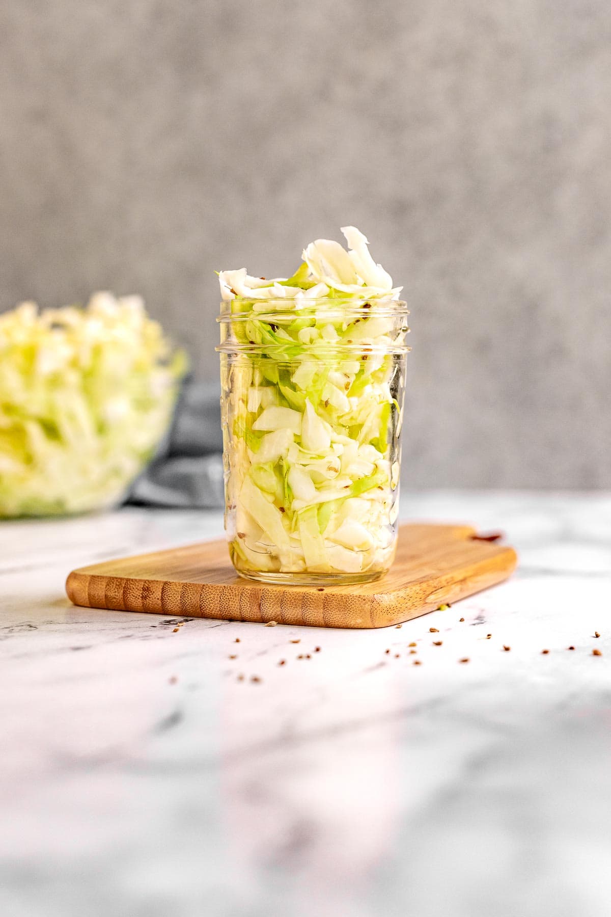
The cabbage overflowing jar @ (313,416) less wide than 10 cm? Yes.
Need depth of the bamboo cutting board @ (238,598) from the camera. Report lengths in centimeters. Roughly 61.0 cm.
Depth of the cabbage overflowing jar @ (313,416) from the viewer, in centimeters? About 60.1 cm.
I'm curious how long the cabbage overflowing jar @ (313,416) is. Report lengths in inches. It's about 5.5 in long.
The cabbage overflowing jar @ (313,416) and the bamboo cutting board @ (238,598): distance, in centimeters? Roughly 8.0 cm in a straight line.
